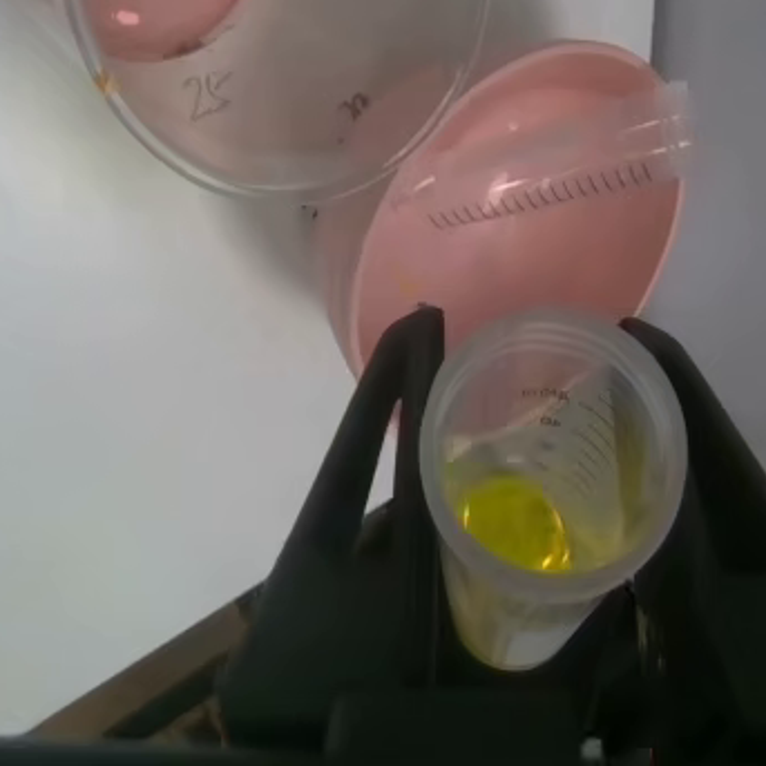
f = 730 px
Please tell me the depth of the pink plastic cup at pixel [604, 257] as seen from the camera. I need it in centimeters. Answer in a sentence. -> The estimated depth of the pink plastic cup at pixel [604, 257] from the camera is 31.1cm.
